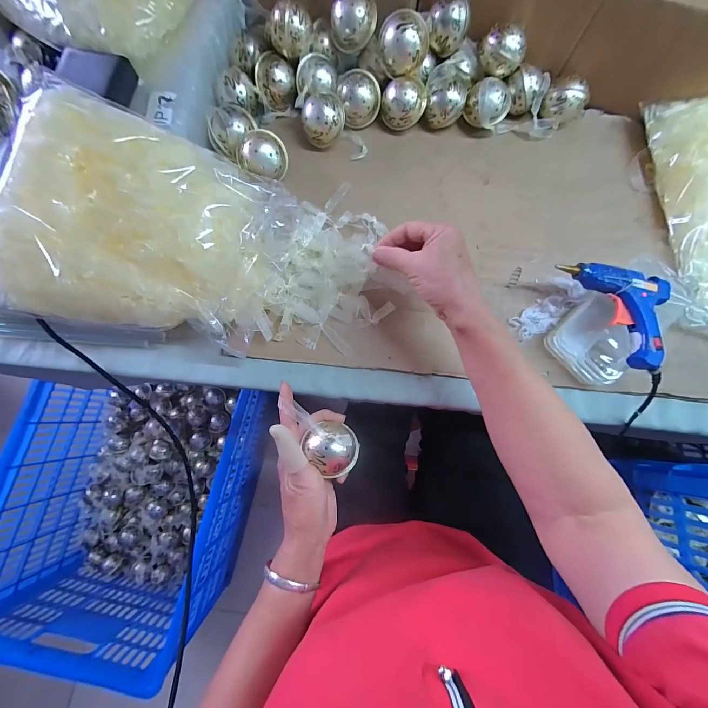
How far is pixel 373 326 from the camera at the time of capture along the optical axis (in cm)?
39.7

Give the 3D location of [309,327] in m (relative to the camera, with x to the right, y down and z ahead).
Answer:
(-0.054, -0.033, 0.394)

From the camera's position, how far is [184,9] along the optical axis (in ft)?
1.247

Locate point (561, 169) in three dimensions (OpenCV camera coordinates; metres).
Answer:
(0.284, -0.252, 0.444)

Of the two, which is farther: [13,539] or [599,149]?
[13,539]

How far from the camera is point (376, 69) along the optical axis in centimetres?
43.1

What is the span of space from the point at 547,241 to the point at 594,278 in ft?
0.333

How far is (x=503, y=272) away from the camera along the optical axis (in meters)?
0.420

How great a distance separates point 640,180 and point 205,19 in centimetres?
60.8

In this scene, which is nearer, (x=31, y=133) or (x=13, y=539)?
(x=31, y=133)

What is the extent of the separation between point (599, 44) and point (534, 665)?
0.647m

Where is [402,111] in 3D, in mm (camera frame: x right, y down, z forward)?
(64, -319, 425)

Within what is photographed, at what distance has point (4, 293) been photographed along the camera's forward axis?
11.20 inches

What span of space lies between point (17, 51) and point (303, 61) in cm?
37.0

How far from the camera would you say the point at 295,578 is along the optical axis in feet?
0.990

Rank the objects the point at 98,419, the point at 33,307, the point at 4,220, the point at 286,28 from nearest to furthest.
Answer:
the point at 4,220 < the point at 33,307 < the point at 286,28 < the point at 98,419

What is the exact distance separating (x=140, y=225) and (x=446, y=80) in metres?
0.412

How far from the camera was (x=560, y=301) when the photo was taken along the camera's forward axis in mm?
411

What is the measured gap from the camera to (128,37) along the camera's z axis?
355mm

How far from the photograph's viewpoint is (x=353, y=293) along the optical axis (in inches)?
15.01

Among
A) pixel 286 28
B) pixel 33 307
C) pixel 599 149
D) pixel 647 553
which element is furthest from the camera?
pixel 599 149

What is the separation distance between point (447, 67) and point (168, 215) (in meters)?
0.410
